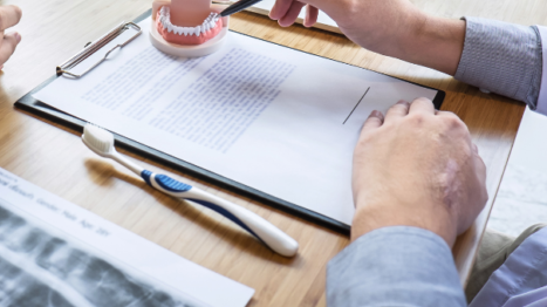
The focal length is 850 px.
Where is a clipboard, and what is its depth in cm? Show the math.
Location: (156, 155)
Opposite edges: (50, 77), (349, 225)
Size in pixels = sqrt((349 - 50)^2 + (225 - 77)^2) = 334 px
Actual size: about 27.0 cm
Distance = focal length * actual size / size in pixels = 850 * 27.0 / 334 = 68.7 cm
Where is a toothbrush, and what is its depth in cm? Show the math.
Location: (192, 193)
Opposite edges: (84, 135), (295, 250)
Size in pixels = sqrt((295 - 84)^2 + (250 - 135)^2) = 240 px
Actual size: about 16.8 cm
Distance = focal length * actual size / size in pixels = 850 * 16.8 / 240 = 59.5 cm
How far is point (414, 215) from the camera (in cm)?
57.8
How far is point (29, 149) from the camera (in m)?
0.662
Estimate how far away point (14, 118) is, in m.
0.697
